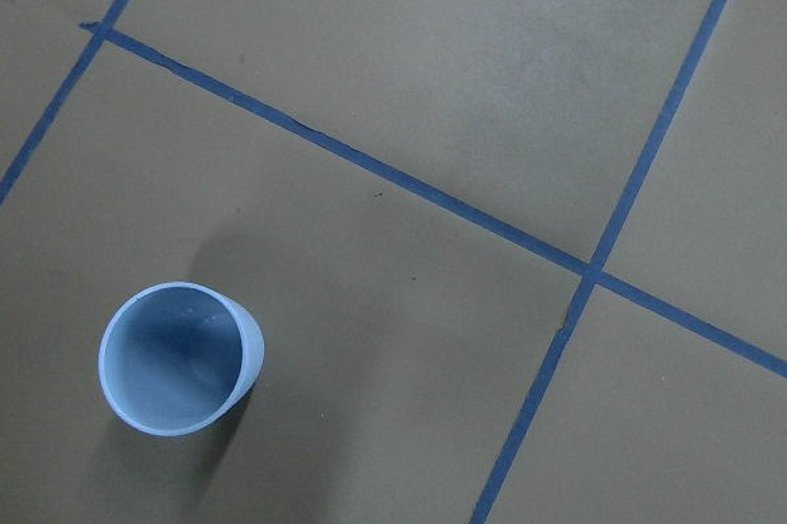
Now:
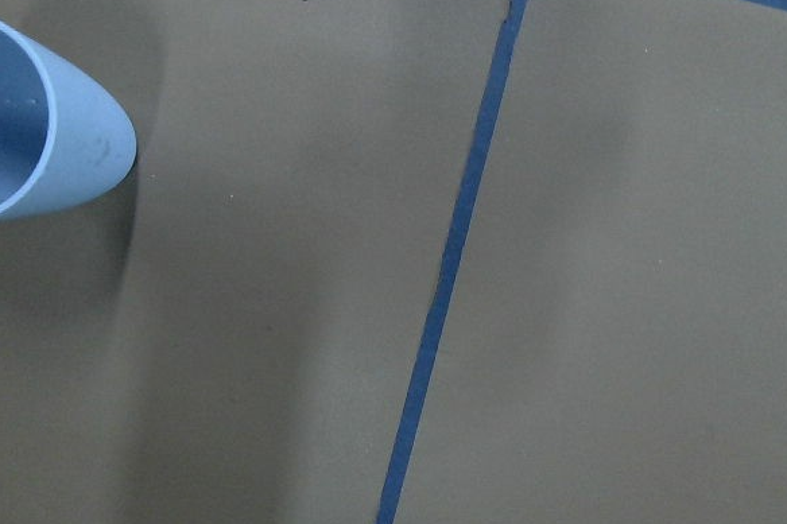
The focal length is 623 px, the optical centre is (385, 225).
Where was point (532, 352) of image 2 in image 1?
out of view
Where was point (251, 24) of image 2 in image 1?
[369, 288]
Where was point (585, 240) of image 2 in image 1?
[592, 518]
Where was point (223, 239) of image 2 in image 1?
[307, 448]
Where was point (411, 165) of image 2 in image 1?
[467, 424]
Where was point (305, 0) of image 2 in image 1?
[413, 278]
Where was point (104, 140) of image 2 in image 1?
[254, 372]
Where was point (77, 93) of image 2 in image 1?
[253, 346]
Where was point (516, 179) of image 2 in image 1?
[546, 455]
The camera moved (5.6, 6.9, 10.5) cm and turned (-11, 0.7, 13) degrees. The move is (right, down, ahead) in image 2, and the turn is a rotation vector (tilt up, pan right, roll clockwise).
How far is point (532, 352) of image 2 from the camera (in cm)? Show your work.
Match in image 1: out of view, so can't triangulate
Depth ≈ 33.6 cm
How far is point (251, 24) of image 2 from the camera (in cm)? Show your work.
Match in image 1: (369, 288)
Lens distortion: small
Corrected for the turn = (369, 288) rotated by (11, -0.7, -13) degrees = (362, 172)
Parallax in y = 172 - 24 = 148 px
Pixels from centre = 172 - 225 = -53 px
Depth = (focal length × move down - pixels from centre × move ahead) / parallax = (623 × 6.9 - (-53) × 10.5) / 148 = (4298.7 - (-556.5)) / 148 = 4855.2 / 148 = 32.8 cm
